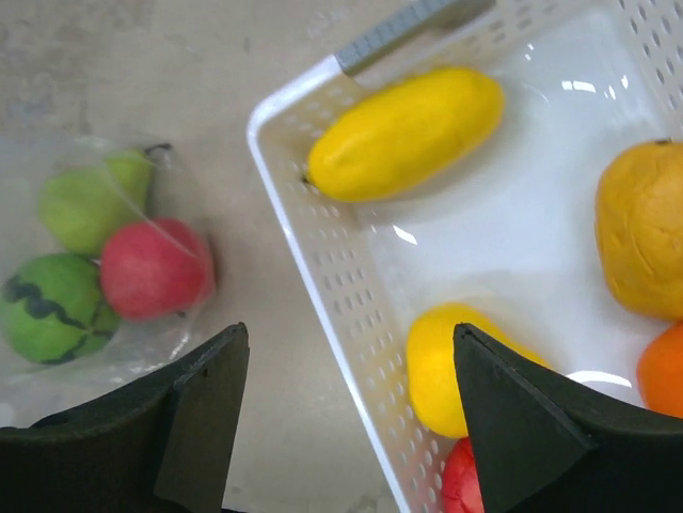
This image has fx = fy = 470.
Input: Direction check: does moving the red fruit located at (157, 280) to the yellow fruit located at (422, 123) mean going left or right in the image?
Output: right
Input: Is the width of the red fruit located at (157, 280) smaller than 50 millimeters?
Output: no
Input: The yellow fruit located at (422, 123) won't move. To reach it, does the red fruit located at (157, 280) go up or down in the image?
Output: up
